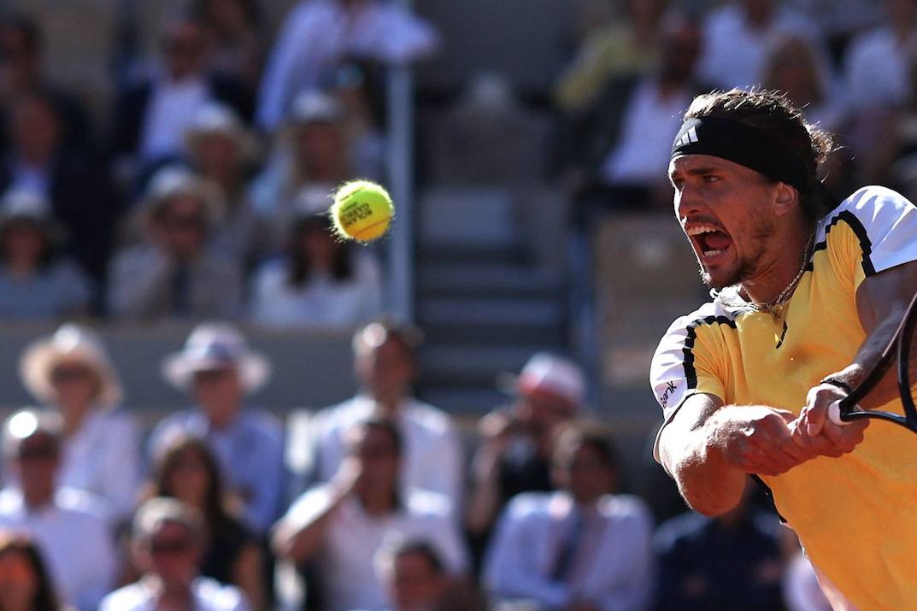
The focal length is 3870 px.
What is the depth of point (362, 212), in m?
8.859
